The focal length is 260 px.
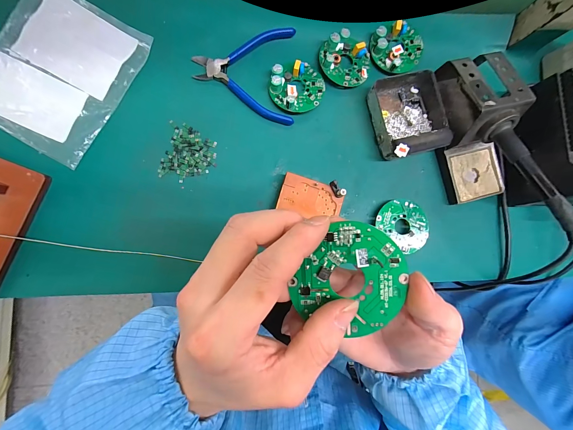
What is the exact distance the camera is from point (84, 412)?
15.7cm

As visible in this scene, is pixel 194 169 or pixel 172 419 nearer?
pixel 172 419

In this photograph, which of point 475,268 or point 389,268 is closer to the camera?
point 389,268

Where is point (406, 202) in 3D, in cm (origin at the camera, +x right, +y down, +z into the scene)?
(14.4, -1.5, 30.7)

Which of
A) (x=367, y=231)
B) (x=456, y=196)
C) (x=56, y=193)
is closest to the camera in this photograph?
(x=367, y=231)

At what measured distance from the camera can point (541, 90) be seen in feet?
0.972

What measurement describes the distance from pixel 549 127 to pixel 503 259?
16.2 centimetres

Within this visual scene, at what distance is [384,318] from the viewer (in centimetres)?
14.4

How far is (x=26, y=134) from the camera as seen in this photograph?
0.261 m

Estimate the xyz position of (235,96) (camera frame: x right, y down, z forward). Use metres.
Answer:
(-0.059, -0.137, 0.294)

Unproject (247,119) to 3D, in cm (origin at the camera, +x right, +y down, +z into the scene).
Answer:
(-4.5, -11.1, 29.6)

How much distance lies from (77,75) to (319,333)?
0.349m

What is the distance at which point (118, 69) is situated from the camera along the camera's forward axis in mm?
276

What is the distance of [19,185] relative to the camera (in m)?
0.256

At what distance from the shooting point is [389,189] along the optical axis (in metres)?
0.320

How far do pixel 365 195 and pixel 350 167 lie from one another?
3.9 centimetres

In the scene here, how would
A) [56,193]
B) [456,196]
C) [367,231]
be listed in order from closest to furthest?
[367,231]
[56,193]
[456,196]

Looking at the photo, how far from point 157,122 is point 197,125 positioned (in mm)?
43

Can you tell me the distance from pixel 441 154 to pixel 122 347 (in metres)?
0.376

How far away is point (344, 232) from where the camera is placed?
14.2cm

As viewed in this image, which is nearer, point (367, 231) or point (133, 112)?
point (367, 231)

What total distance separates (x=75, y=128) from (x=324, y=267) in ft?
0.984

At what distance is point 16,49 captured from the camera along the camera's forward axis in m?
0.262
